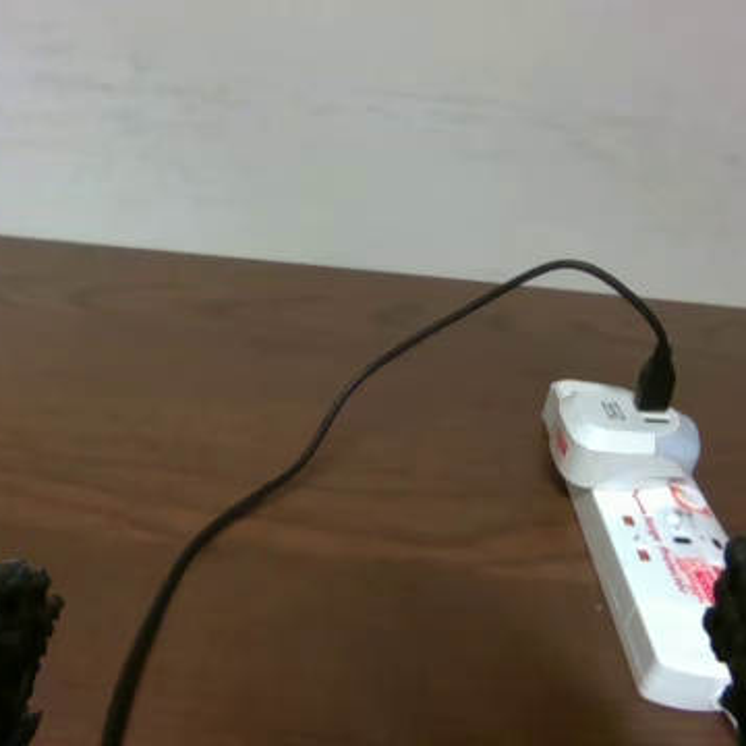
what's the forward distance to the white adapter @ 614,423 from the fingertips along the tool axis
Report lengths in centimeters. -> about 22.2 centimeters
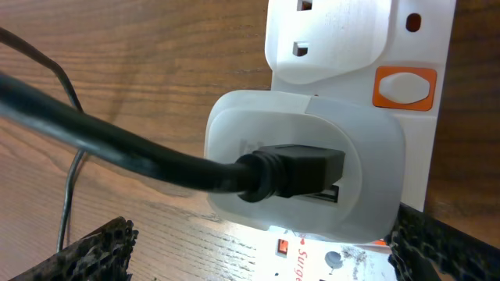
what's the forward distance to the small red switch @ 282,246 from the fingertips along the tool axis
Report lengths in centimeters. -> about 1.4 centimeters
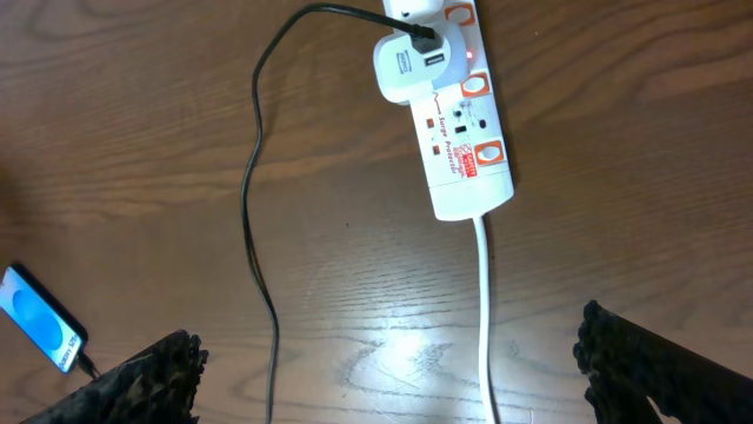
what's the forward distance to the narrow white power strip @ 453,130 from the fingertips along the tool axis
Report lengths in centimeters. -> about 23.1 centimeters
